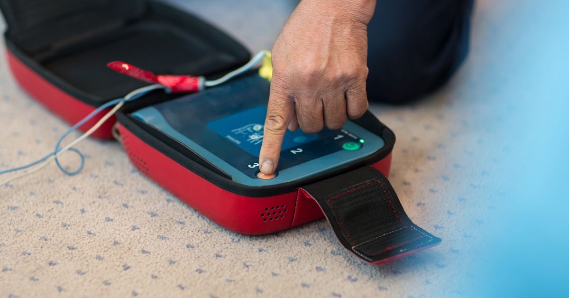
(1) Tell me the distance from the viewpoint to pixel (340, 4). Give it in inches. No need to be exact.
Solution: 31in.
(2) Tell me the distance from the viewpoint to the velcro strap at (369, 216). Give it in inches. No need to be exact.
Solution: 31in.
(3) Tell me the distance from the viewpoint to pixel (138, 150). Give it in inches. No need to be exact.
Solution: 34in.
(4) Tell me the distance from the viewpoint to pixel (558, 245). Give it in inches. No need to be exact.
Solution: 27in.
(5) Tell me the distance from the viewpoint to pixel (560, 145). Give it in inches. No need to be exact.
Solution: 27in.
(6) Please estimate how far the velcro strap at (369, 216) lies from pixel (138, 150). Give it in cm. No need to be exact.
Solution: 23cm.
